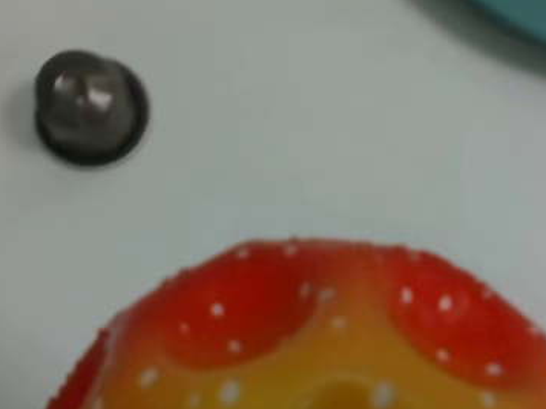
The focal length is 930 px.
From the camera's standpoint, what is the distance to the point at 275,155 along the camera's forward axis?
0.280 m

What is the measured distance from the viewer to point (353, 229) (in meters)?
0.274

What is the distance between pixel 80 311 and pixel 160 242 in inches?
1.18

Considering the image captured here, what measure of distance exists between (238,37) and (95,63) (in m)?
0.046

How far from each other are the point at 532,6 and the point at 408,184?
67 millimetres

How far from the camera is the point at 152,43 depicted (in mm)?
288

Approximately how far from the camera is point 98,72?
266 millimetres

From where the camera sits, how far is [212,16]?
0.289 metres

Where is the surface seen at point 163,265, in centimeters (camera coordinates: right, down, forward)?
(-3.2, 1.8, 27.5)

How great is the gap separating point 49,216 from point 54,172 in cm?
1.3

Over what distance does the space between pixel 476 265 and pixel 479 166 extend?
30 mm

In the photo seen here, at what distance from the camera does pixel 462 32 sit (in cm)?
28.3

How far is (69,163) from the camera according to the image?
0.923 ft

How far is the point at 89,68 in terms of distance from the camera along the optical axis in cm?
26.4

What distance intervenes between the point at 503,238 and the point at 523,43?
0.061 metres

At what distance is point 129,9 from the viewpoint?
29.0 centimetres

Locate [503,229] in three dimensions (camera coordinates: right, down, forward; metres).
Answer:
(0.068, 0.007, 0.270)

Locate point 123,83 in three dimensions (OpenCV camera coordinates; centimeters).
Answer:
(-4.3, -3.5, 27.5)
